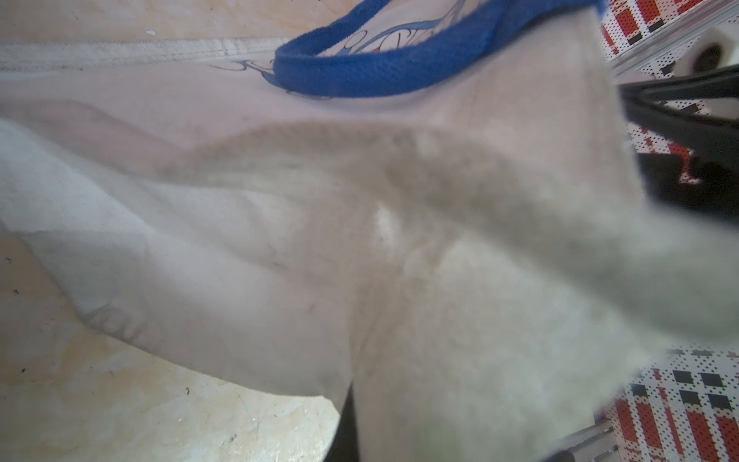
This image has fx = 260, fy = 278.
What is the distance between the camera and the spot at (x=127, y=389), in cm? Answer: around 17.7 centimetres
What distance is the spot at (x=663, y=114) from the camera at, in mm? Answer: around 101 millimetres
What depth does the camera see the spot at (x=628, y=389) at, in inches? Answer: around 21.3 inches
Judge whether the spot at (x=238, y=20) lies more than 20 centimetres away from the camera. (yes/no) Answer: yes
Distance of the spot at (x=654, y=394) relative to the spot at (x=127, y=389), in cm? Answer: around 82.4 centimetres
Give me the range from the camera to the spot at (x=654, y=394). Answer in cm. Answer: around 50.9 centimetres
